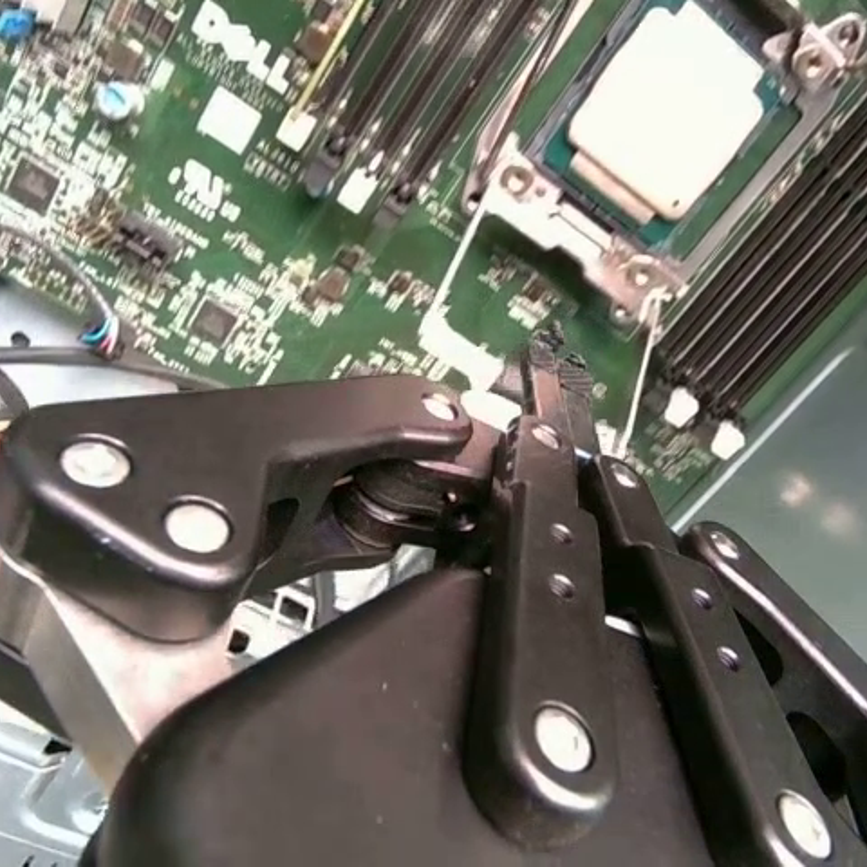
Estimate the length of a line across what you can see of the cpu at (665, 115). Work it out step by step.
Real span ≈ 4.3 cm
Edges: (604, 70), (728, 163)
Span in the image = √((728 - 604)² + (163 - 70)²) = 155 px
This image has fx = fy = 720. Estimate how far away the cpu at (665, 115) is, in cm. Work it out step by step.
Depth = focal length · real span / span in the image = 720 · 4.3 / 155 = 20.0 cm
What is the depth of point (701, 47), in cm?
18.3
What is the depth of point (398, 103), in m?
0.188
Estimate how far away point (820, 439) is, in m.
0.215
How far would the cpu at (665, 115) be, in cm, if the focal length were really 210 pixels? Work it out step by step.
Depth = focal length · real span / span in the image = 210 · 4.3 / 155 = 5.8 cm
